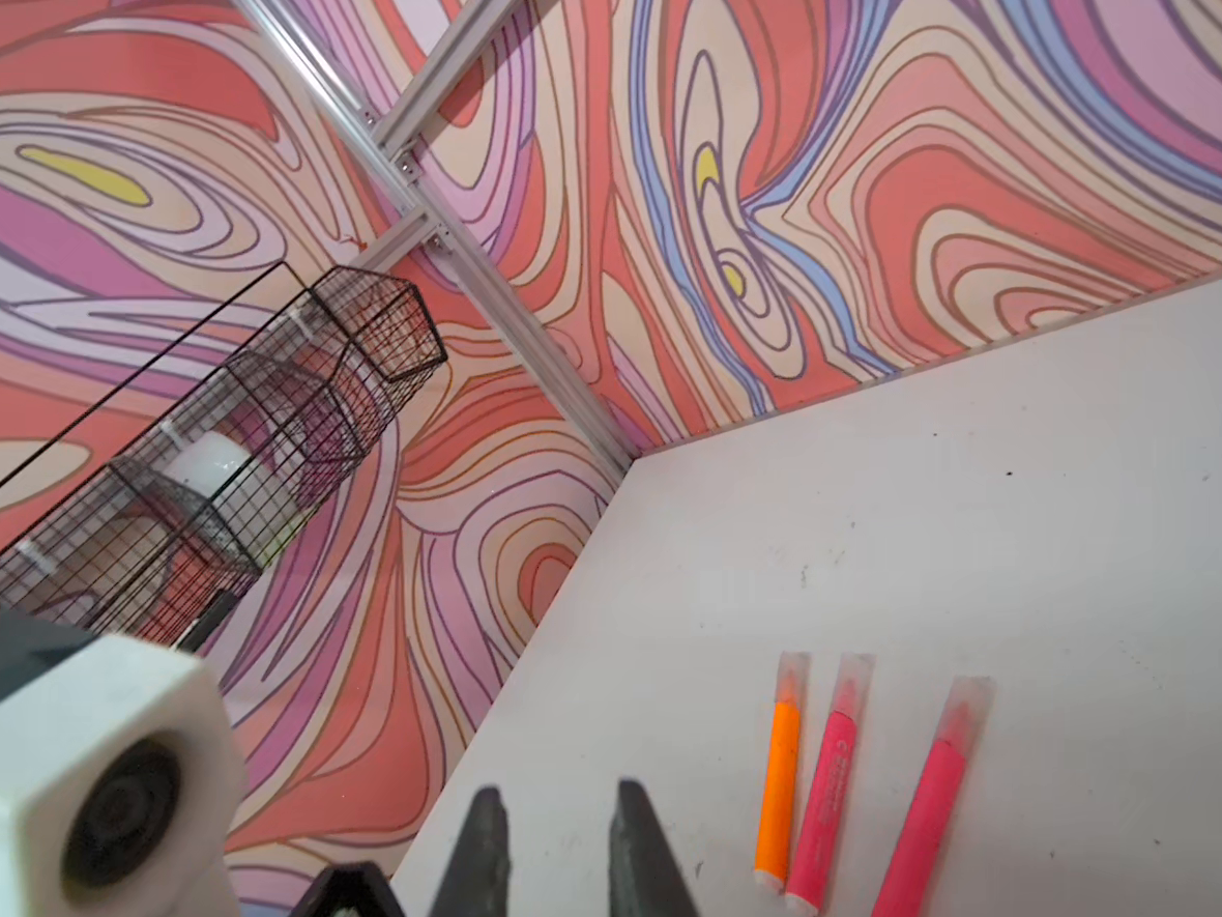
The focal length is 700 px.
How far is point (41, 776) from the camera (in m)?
0.088
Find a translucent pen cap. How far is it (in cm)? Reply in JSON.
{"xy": [792, 668], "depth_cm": 44.7}
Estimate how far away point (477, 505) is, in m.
0.794
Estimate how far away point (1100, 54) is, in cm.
44.4
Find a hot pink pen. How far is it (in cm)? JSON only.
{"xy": [854, 668], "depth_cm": 41.6}
